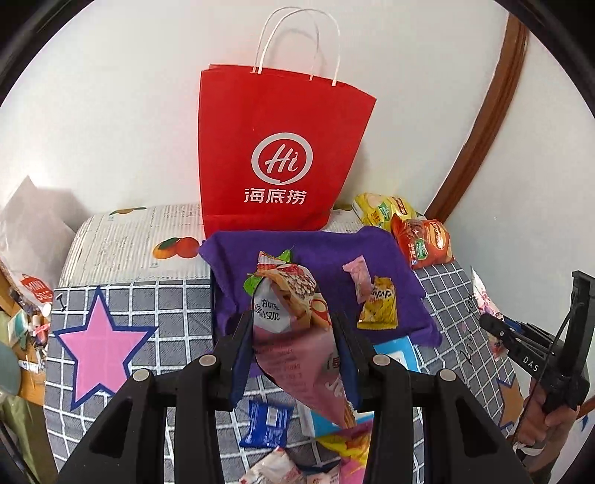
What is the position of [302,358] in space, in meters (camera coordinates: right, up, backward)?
(0.004, -0.043, -0.092)

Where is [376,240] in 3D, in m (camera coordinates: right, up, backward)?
(0.160, 0.035, -0.417)

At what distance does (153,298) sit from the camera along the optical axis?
27.6 cm

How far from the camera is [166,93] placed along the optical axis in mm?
246

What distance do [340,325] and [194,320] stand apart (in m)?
0.240

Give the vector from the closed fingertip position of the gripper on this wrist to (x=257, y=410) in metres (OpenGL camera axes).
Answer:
(-0.041, -0.140, -0.089)

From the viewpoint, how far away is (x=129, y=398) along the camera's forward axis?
1.94 inches

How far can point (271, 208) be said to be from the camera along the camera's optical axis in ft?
1.174

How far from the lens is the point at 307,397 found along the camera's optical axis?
92mm

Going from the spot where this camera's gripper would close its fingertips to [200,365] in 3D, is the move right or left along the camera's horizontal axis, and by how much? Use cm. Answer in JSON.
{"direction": "left", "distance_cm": 3.3}

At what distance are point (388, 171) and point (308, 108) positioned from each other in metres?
0.349

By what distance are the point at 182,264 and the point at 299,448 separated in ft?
1.010

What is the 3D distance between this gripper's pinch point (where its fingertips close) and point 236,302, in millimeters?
190

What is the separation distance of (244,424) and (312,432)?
0.083 meters

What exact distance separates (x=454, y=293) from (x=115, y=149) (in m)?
0.747

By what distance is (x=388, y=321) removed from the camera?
1.046 feet

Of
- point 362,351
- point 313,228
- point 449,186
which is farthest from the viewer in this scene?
point 449,186

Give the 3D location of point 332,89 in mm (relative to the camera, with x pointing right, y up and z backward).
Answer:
(48, 206, -220)

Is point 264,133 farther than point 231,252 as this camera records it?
No

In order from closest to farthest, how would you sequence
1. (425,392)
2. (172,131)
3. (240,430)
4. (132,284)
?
(425,392)
(240,430)
(132,284)
(172,131)

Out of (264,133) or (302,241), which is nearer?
(264,133)

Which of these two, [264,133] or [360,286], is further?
[360,286]

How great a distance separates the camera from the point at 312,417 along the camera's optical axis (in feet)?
0.617

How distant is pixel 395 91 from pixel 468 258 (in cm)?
54.1

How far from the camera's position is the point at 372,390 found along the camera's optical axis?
0.064 metres

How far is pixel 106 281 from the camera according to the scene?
10.68 inches

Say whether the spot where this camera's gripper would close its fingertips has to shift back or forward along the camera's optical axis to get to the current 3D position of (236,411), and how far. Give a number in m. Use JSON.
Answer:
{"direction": "forward", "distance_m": 0.087}
